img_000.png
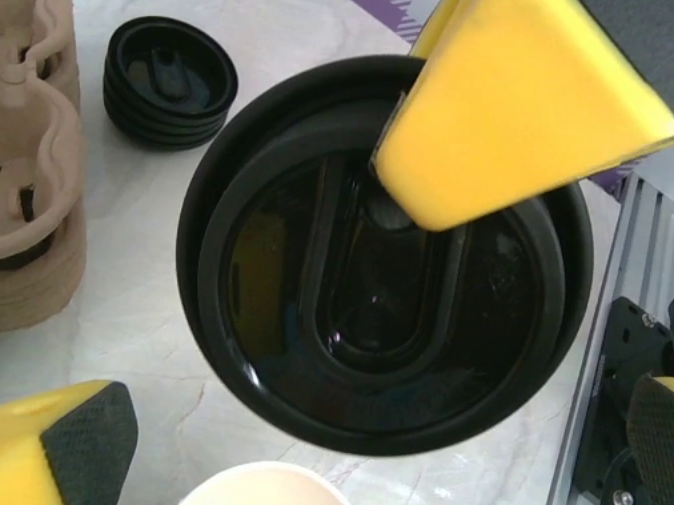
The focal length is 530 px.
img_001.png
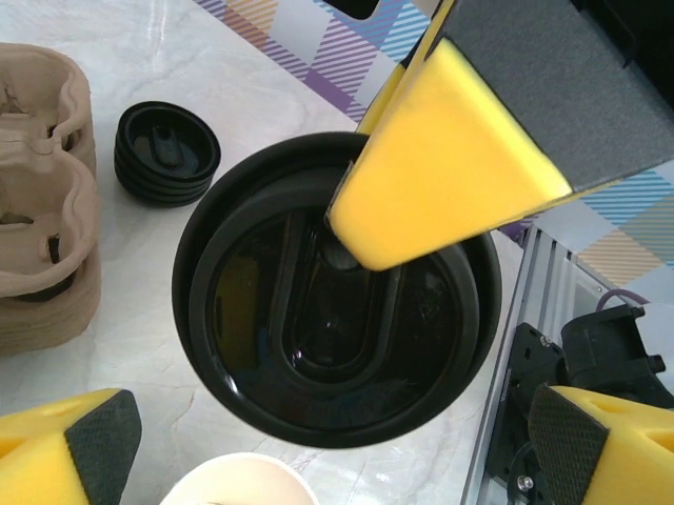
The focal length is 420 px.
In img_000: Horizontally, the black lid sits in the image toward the left.
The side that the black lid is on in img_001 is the left.
